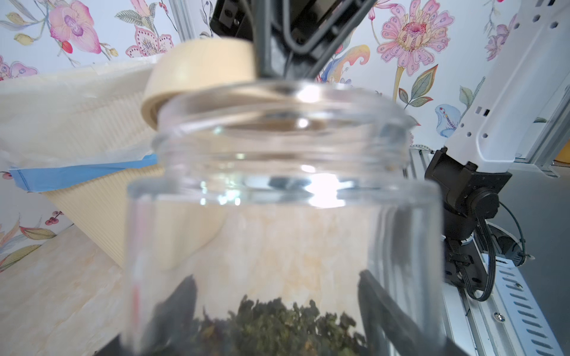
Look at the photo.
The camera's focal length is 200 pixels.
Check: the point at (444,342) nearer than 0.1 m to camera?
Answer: yes
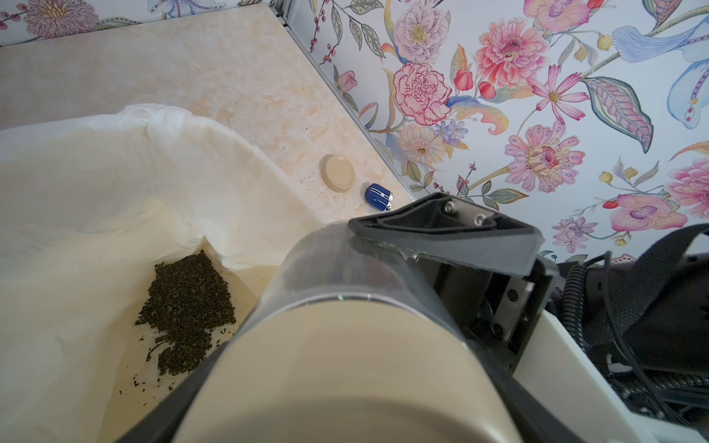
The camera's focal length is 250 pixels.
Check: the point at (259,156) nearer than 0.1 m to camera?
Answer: no
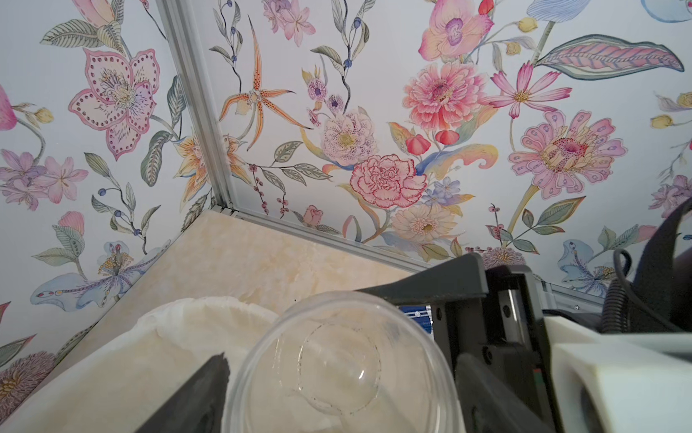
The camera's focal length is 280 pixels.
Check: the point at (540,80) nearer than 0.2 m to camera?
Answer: no
